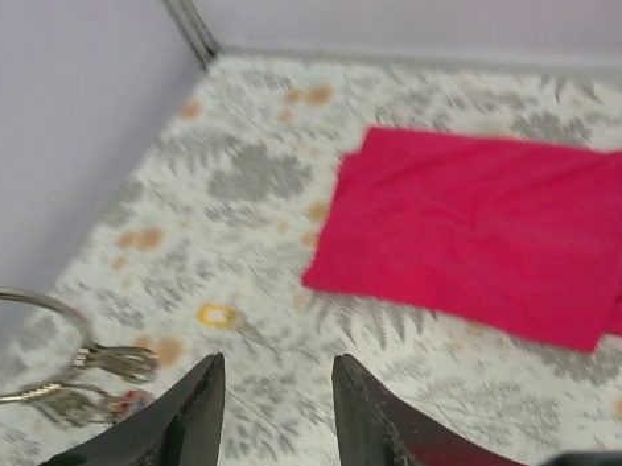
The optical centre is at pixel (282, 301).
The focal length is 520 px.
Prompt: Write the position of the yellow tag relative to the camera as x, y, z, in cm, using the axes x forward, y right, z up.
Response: (59.2, -7.1, -1.6)

